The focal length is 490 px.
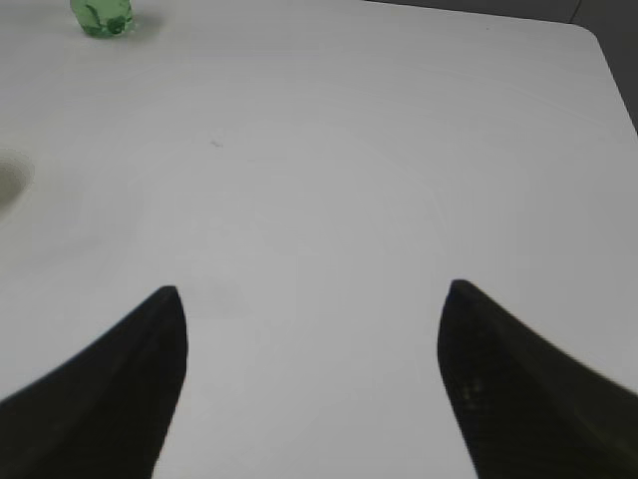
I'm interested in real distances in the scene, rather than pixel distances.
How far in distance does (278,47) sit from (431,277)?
0.325 meters

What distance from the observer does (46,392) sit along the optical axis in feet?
0.246

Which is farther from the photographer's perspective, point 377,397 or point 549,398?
point 377,397

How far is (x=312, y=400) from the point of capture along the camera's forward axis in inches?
12.27

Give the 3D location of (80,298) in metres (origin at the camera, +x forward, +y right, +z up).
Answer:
(0.348, -0.170, -0.055)

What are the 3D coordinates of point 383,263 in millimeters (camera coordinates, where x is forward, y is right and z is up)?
(378, 48, -33)

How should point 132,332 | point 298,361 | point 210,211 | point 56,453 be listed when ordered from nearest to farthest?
point 56,453, point 132,332, point 298,361, point 210,211

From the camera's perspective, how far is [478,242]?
394 millimetres

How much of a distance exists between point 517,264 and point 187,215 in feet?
0.869

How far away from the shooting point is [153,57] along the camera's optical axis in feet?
1.732

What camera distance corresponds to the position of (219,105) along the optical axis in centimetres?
48.4

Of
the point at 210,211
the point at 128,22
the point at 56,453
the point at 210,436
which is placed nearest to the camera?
the point at 56,453

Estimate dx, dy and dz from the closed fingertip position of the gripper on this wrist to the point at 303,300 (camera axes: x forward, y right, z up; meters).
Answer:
(0.233, -0.011, -0.032)

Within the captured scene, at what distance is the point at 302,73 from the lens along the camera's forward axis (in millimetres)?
522

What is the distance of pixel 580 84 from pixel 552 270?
0.856ft

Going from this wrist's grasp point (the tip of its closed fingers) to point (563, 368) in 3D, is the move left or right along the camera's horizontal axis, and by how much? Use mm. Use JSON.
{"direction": "right", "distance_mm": 41}

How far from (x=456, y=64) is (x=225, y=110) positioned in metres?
0.260

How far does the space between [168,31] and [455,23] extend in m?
0.338

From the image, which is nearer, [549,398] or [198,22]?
[549,398]

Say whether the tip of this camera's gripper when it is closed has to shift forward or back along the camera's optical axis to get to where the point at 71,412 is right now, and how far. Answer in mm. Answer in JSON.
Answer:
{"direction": "back", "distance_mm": 52}

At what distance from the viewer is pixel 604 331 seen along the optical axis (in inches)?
13.82

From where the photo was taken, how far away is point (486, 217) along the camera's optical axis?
16.19 inches

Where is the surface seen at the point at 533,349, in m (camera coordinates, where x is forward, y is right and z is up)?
(0.088, 0.038, -0.023)

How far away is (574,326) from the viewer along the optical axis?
35.2 centimetres

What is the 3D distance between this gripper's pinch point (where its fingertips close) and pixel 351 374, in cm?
21.7

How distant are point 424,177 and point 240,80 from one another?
21.8 centimetres

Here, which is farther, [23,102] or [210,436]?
[23,102]
